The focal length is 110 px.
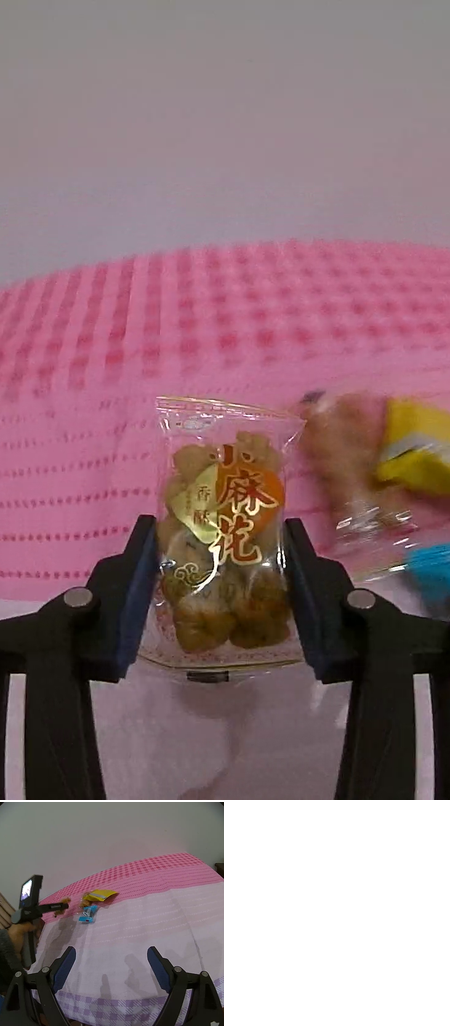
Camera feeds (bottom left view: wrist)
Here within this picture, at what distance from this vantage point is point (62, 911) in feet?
0.948

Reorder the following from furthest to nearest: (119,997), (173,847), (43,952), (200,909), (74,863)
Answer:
(74,863), (173,847), (43,952), (200,909), (119,997)

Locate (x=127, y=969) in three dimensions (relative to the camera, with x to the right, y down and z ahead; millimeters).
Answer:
(28, 98, 167)

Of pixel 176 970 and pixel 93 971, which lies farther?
pixel 93 971

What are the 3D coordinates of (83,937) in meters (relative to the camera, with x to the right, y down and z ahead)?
(-0.072, 0.060, 0.260)

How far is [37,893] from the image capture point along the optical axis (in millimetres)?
197

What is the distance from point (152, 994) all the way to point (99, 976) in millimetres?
104

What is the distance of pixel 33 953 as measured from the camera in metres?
0.186

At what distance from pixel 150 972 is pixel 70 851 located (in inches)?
23.08

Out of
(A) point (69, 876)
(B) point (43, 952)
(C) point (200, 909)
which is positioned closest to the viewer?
(C) point (200, 909)

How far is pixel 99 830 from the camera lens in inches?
14.77

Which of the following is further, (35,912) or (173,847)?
(173,847)

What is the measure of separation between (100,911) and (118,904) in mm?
54

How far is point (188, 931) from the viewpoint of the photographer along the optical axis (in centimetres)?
16.5

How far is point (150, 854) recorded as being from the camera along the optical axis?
44.0 centimetres

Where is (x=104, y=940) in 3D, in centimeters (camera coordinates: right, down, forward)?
(-1.6, 5.8, 23.1)

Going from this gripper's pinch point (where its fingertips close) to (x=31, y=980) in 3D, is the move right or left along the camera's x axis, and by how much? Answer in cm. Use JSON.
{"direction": "left", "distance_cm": 6.2}

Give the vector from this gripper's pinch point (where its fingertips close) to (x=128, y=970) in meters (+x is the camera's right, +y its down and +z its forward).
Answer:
(0.029, 0.056, 0.038)

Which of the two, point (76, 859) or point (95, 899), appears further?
point (76, 859)

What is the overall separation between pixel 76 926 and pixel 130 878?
0.803 feet

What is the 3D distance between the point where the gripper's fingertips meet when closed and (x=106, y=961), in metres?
0.084

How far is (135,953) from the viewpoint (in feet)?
0.599

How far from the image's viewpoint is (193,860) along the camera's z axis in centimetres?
31.6

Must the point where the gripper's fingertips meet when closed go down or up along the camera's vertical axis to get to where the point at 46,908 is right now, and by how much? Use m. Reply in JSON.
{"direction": "up", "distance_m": 0.057}

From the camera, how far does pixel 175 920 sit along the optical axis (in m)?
0.193

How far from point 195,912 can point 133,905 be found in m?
0.155

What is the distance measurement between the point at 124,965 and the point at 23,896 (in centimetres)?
28.8
